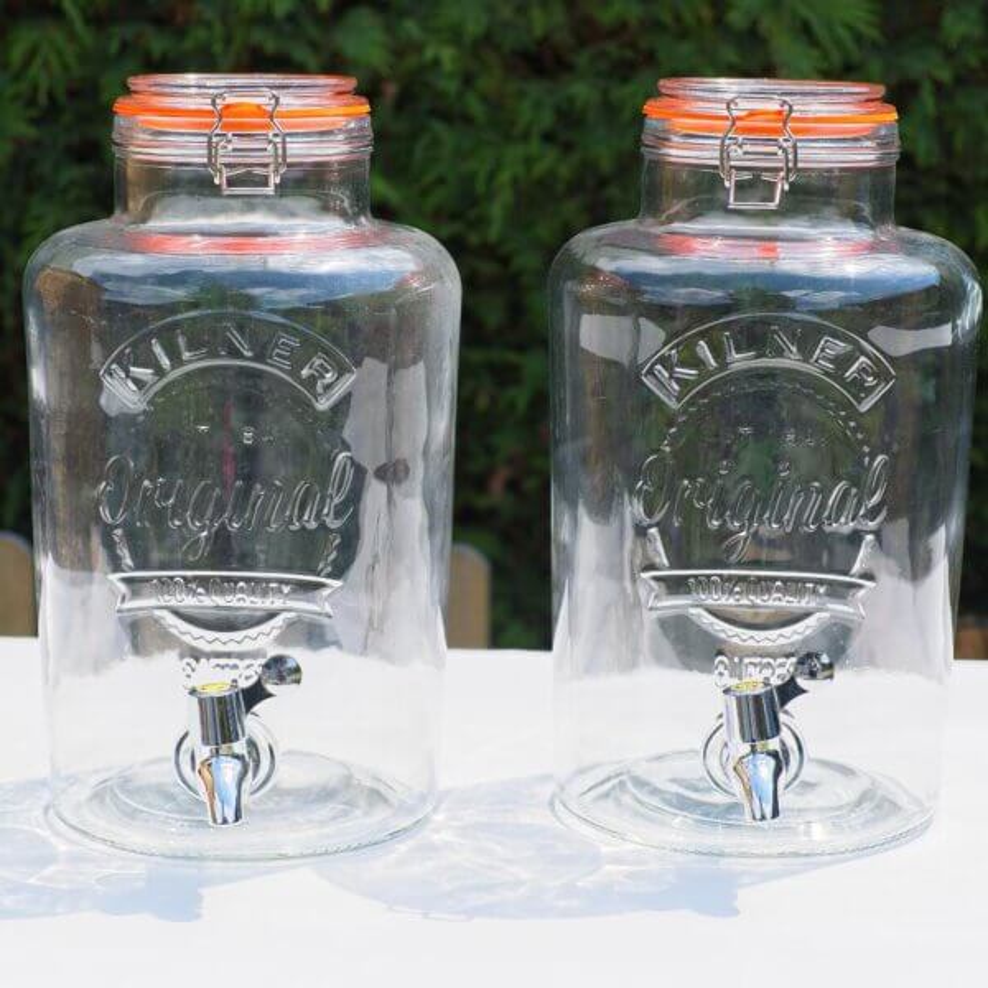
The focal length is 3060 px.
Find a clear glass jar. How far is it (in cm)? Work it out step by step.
Position in the image: (244, 478)
Edge pixels: (244, 76), (244, 853)
Span in pixels = 853 - 76 = 777 px
Actual span ≈ 37.8 cm
Depth = focal length · actual span / span in pixels = 3060 · 37.8 / 777 = 148.9 cm
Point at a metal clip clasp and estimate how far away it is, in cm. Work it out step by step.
Position in the image: (758, 155)
Edge pixels: (754, 208), (761, 102)
Span in pixels = √((761 - 754)² + (208 - 102)²) = 106 px
Actual span ≈ 5.0 cm
Depth = focal length · actual span / span in pixels = 3060 · 5.0 / 106 = 144.3 cm
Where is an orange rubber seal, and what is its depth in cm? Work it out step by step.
Position in the image: (768, 119)
Edge pixels: (643, 112), (893, 122)
Span in pixels = √((893 - 643)² + (122 - 112)²) = 250 px
Actual span ≈ 12.0 cm
Depth = focal length · actual span / span in pixels = 3060 · 12.0 / 250 = 146.9 cm
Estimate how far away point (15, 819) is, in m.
1.515
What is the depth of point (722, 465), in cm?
149.1
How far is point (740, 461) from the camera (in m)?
1.491
